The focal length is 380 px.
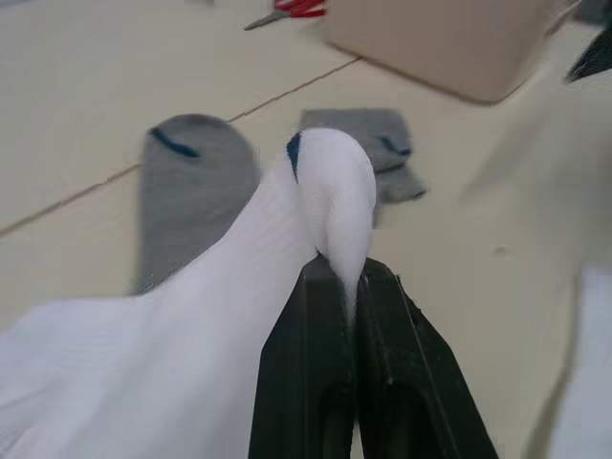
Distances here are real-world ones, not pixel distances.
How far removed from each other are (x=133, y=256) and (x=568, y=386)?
23.6 cm

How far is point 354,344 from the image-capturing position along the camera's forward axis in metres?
0.07

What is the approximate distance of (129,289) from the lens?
0.661 feet

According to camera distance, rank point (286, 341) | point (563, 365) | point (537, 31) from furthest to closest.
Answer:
1. point (537, 31)
2. point (563, 365)
3. point (286, 341)

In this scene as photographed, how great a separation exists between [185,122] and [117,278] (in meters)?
0.14

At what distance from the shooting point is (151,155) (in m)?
0.28

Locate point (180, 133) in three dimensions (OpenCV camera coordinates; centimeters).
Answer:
(-9.6, -7.3, 28.7)

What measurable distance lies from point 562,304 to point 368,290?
0.636 ft

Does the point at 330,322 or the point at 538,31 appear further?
the point at 538,31

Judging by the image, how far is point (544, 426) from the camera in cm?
16.5

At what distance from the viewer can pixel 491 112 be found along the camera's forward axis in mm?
357

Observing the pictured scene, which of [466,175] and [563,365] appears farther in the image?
[466,175]

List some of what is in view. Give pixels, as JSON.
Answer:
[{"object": "white fabric sock", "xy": [192, 326]}]

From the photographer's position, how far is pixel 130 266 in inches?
8.38

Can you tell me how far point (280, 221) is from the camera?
0.12 m

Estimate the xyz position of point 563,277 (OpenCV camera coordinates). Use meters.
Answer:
(0.154, 0.029, 0.223)

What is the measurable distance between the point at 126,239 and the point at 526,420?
23.0cm

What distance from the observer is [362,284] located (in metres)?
0.07
